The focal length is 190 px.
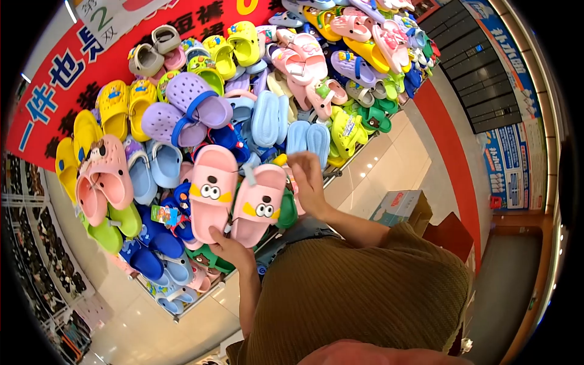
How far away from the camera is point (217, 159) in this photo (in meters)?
0.360

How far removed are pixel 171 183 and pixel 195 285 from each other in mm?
351

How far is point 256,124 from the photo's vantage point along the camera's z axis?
499 millimetres

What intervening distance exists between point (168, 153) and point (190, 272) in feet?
1.181

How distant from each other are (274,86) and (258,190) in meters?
0.459

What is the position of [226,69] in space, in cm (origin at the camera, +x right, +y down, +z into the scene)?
(-21.2, -38.5, 52.8)

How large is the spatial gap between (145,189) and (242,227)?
263 millimetres

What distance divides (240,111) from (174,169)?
0.269m

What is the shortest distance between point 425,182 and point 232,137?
260.8cm

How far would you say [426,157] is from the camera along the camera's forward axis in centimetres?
214.5

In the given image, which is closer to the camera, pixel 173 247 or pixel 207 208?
pixel 207 208

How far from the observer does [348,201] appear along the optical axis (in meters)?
1.833

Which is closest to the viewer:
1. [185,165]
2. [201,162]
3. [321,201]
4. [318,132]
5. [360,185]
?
[201,162]

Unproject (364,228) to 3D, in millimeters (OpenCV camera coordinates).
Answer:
(171, 105, 393)

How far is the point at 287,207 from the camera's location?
1.790 ft

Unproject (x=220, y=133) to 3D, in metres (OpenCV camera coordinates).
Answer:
(-0.180, -0.130, 0.462)

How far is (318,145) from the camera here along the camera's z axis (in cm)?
65.4

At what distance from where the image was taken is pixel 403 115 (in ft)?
6.290

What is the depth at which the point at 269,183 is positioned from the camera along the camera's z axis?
0.391 meters

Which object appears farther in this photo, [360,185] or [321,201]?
[360,185]

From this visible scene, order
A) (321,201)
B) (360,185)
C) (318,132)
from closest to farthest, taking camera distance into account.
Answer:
1. (321,201)
2. (318,132)
3. (360,185)

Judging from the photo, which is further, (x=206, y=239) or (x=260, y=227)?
(x=260, y=227)

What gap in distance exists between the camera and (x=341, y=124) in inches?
24.12
